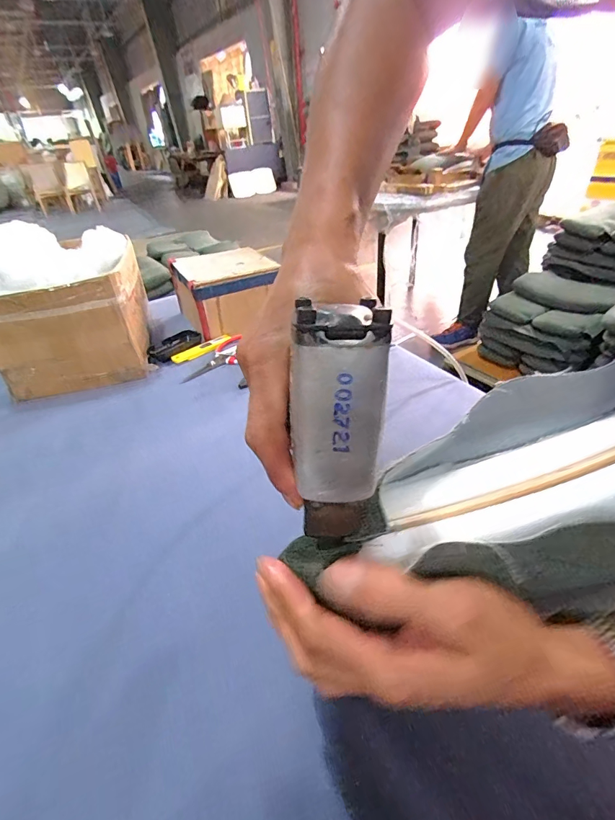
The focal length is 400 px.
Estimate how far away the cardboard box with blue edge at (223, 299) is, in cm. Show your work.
Edge pixels: (169, 267), (278, 267)
Real span across the view: about 25.3 cm
Apparent span = 278 - 169 = 109 px
Distance = focal length * real span / apparent span = 400 * 25.3 / 109 = 92.8 cm
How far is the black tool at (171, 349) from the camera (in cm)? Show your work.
Edge pixels: (149, 361), (200, 333)
Real span across the view: about 12.0 cm
Apparent span = sqrt((200 - 149)^2 + (361 - 333)^2) = 58 px
Distance = focal length * real span / apparent span = 400 * 12.0 / 58 = 82.8 cm
